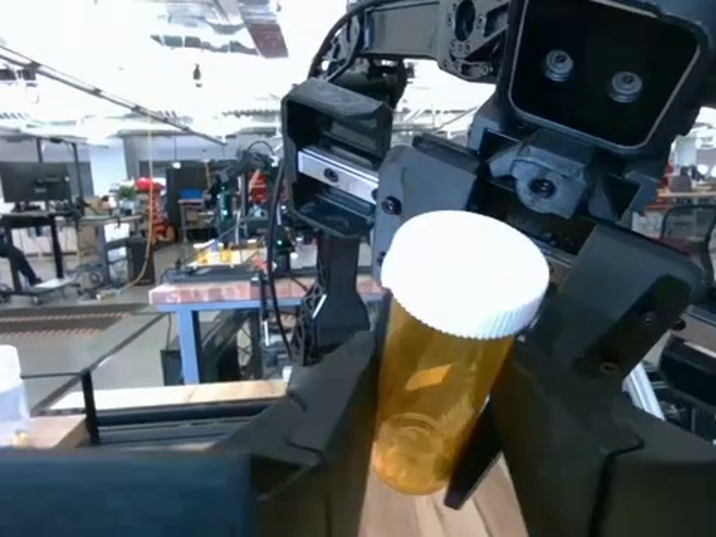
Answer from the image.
Estimate the real-world distance between the spot at pixel [170, 38] and the spot at pixel [96, 52]. Use metres. Round it. Just the number.
0.7
Say which is nearer to the lens: the spot at pixel [498, 239] or the spot at pixel [96, 52].
spot at pixel [498, 239]
what is distance of the spot at pixel [121, 151] to the camera
Use metres. Round it. Just the number.
4.8
Estimate the camera's range to the spot at pixel [115, 97]. Use metres. Round it. Just the number.
4.6
Say the depth of the spot at pixel [170, 38]. Use metres. Round it. Just the number.
4.4
Could you estimate how far the spot at pixel [243, 33] is from the camera (metres)? Round it. Just the number.
4.3
What's the distance from my viewpoint to the spot at pixel [44, 199] (metres)? Round it. Just the number.
4.7
what is distance between the spot at pixel [121, 151] and the spot at pixel [44, 199]
Use metres. Round it. Just the number.
0.8
